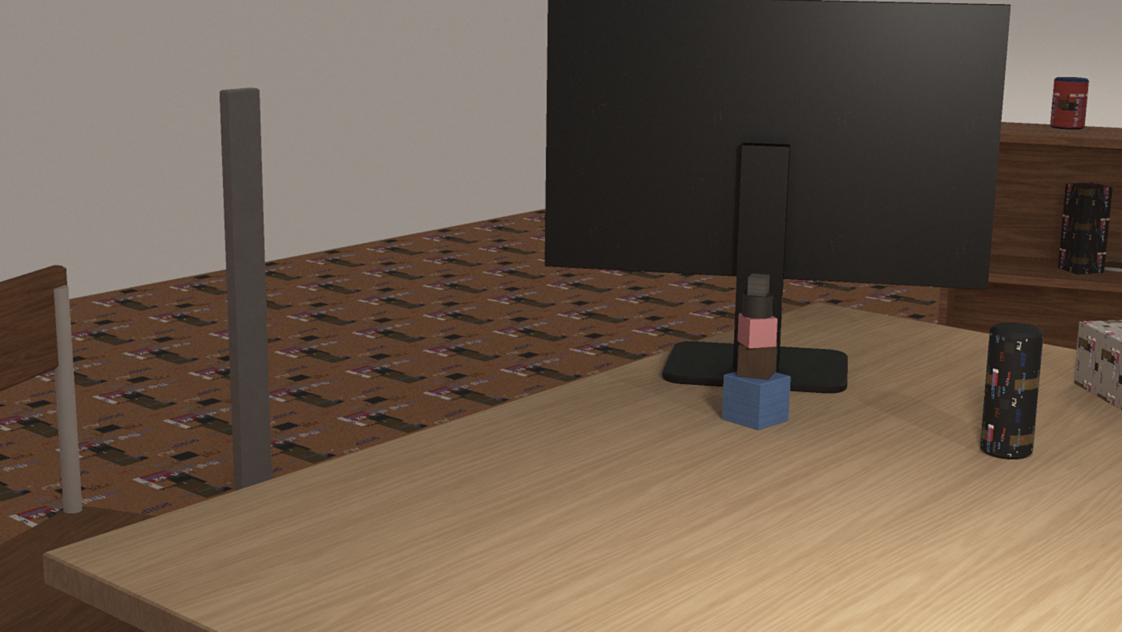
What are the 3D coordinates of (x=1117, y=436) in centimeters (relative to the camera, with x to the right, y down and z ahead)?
(60.1, 13.0, 168.8)

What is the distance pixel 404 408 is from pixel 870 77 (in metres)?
2.906

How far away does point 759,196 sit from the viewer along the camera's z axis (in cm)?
184.5

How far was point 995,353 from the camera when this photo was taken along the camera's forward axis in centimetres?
159.2

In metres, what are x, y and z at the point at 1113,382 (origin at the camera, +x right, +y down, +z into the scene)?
(0.635, 0.076, 1.798)

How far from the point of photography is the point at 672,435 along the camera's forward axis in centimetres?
166.9

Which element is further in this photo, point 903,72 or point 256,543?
point 903,72

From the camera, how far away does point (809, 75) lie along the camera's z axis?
182.8 cm

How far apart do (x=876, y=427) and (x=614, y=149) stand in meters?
0.465

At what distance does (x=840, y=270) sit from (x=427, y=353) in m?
3.367

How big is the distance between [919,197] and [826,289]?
14.336 feet

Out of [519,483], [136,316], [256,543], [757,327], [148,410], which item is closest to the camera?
[256,543]

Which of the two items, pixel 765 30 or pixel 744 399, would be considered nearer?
pixel 744 399

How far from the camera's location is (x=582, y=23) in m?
1.861

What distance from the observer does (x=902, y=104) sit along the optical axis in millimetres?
1816

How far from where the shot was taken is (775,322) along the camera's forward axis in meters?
1.688

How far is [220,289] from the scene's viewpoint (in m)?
5.998
